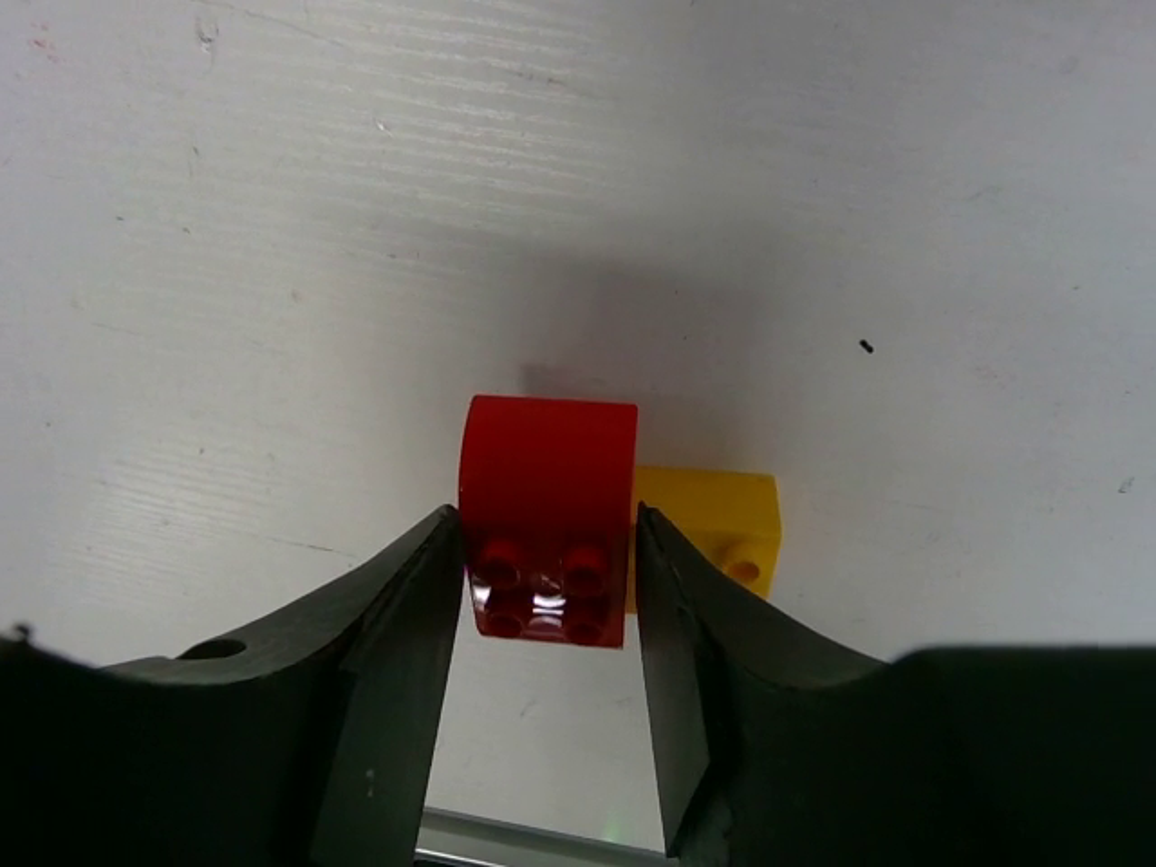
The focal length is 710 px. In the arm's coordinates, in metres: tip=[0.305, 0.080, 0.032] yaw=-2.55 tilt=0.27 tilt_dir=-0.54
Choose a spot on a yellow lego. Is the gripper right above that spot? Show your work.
Yellow lego: at (725, 510)
Where the gripper would land: (548, 522)
Offset right in the image: about 0.037 m
Offset up in the image: about -0.002 m
Image right, in the arm's axes = (cos(yaw), sin(yaw)) = (cos(-2.55), sin(-2.55)) = (-0.830, -0.558)
Image up, in the arm's axes = (-sin(yaw), cos(yaw)) = (0.558, -0.830)
Move = offset right * image right + offset up * image up = 0.037 * (-0.830, -0.558) + (-0.002) * (0.558, -0.830) = (-0.032, -0.019) m
New position = tip + move = (0.305, 0.080) + (-0.032, -0.019) = (0.273, 0.061) m
Length of the move = sqrt((-0.032)^2 + (-0.019)^2) = 0.037 m
Lined up (within 0.02 m)? 0.037 >= 0.02, so no
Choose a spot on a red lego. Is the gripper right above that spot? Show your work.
Red lego: at (548, 465)
Where the gripper would land: (548, 522)
Offset right in the image: about 0.001 m
Offset up in the image: about 0.022 m
Image right, in the arm's axes = (cos(yaw), sin(yaw)) = (cos(-2.55), sin(-2.55)) = (-0.830, -0.558)
Image up, in the arm's axes = (-sin(yaw), cos(yaw)) = (0.558, -0.830)
Move = offset right * image right + offset up * image up = 0.001 * (-0.830, -0.558) + 0.022 * (0.558, -0.830) = (0.011, -0.019) m
New position = tip + move = (0.305, 0.080) + (0.011, -0.019) = (0.316, 0.061) m
Length of the move = sqrt(0.011^2 + (-0.019)^2) = 0.022 m
Lined up (within 0.02 m)? 0.022 >= 0.02, so no
